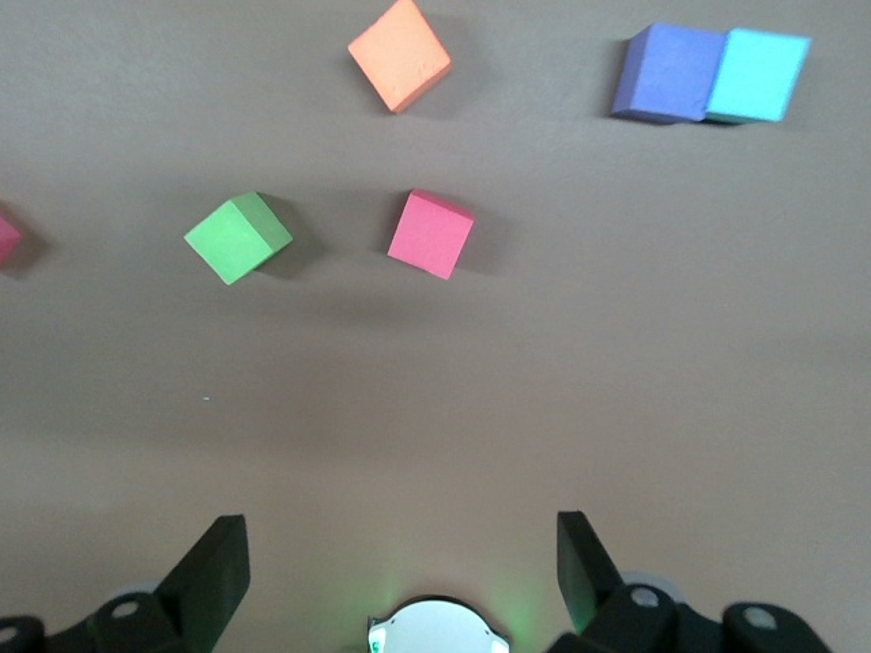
the green block at (240, 237) aperture needed: 7.7 centimetres
the red block at (432, 234) aperture needed: 6.3 centimetres
